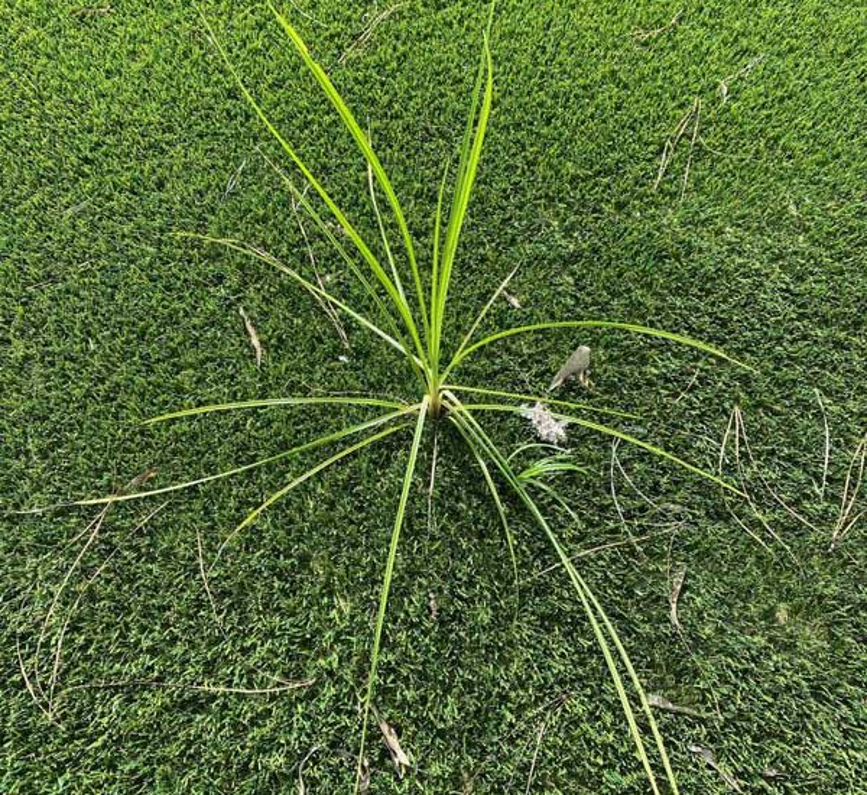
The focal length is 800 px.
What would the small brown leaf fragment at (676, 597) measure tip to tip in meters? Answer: Around 0.037 metres.
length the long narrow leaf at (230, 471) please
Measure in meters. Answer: Around 0.243 metres.
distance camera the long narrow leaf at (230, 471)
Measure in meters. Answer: Around 0.506 metres.
